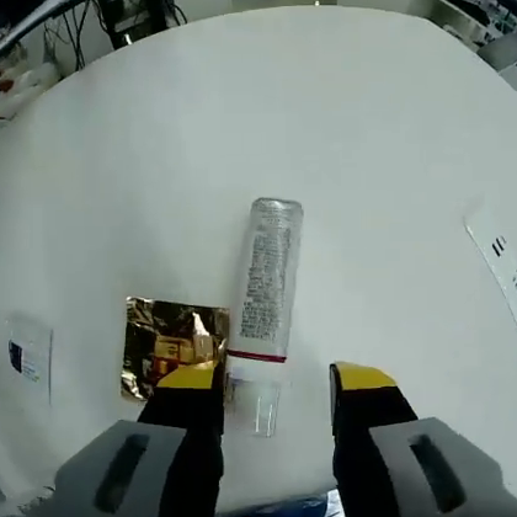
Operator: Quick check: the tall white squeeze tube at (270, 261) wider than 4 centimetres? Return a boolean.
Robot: false
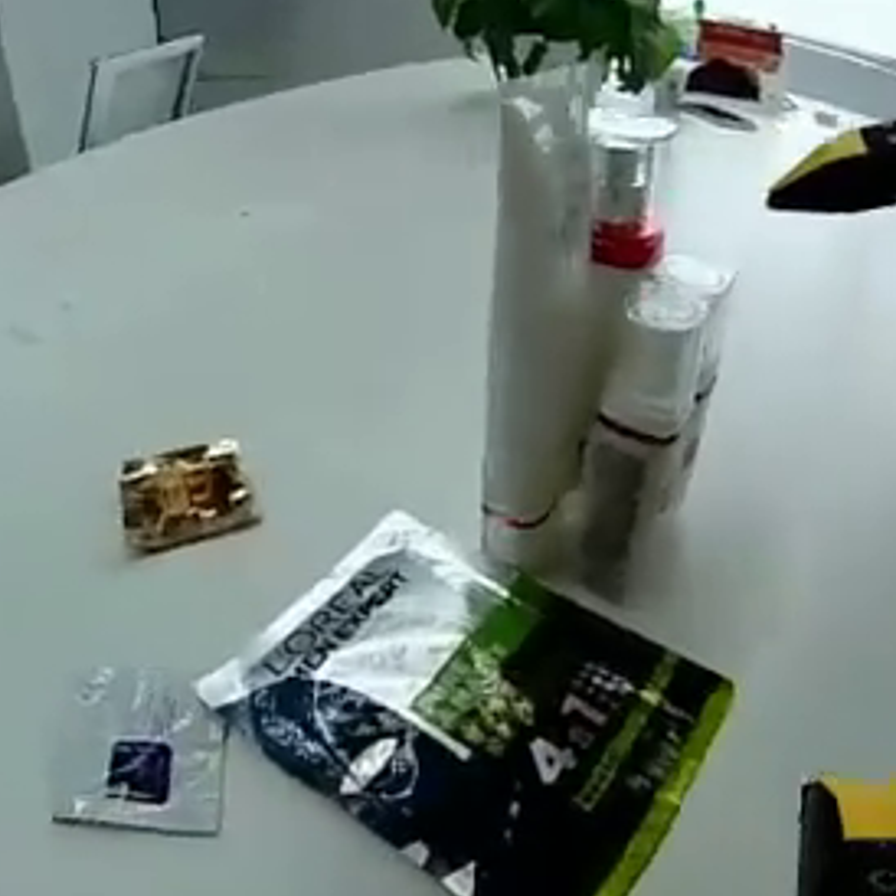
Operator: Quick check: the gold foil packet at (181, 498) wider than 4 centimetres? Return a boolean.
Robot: true
